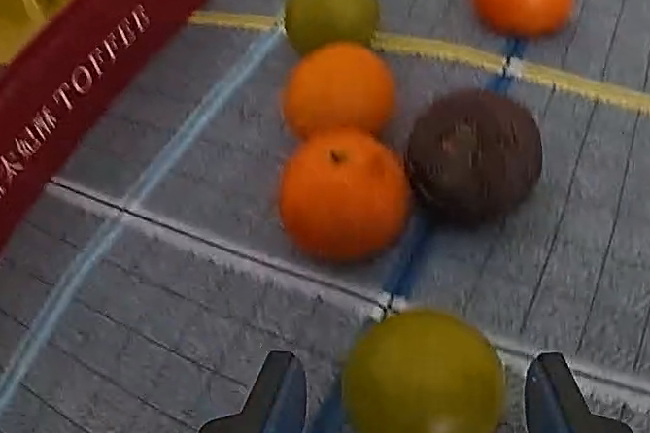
Imagine arms parked at each side of the frame. Which arm, left or right, would need to stretch more to reach the dark brown fruit at (474,149)?

left

Should a rope on the dark brown fruit at (474,149) be pulled leftwards to centre it in the frame?

yes

